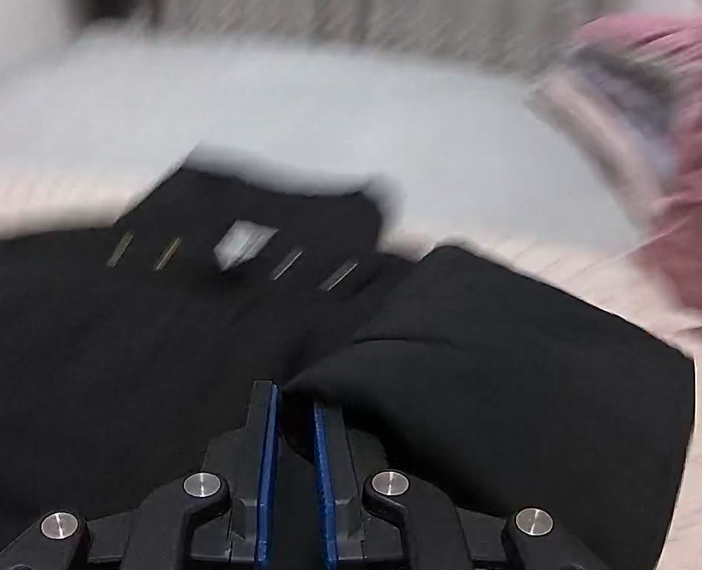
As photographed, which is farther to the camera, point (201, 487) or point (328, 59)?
point (328, 59)

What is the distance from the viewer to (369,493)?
7.2 centimetres

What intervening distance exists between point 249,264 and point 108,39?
3.998 feet

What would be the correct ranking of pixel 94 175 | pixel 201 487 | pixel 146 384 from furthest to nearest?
pixel 94 175 > pixel 146 384 > pixel 201 487

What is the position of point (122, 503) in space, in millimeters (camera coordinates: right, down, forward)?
(-123, 124, 215)

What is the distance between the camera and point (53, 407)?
0.253 m

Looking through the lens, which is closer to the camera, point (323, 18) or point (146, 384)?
point (146, 384)

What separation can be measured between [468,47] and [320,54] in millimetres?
1188

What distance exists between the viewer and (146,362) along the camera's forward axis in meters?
0.291

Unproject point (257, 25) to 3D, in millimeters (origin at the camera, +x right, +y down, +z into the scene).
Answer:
(-416, -1236, 1931)

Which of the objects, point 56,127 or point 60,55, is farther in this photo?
point 60,55

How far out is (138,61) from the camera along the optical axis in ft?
3.105

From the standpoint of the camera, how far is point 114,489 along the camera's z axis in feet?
0.723

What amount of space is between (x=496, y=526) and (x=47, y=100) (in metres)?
0.995

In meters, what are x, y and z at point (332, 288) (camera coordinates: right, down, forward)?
(-0.014, 0.003, 0.368)

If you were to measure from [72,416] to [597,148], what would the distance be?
0.907m

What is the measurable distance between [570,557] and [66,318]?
354 millimetres

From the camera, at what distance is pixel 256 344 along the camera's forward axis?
0.316m

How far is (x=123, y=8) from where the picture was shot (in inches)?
67.05

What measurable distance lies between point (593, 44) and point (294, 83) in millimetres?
663

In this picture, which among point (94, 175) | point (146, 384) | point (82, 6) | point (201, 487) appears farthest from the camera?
point (82, 6)

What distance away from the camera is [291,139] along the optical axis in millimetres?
677

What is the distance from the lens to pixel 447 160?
26.78 inches
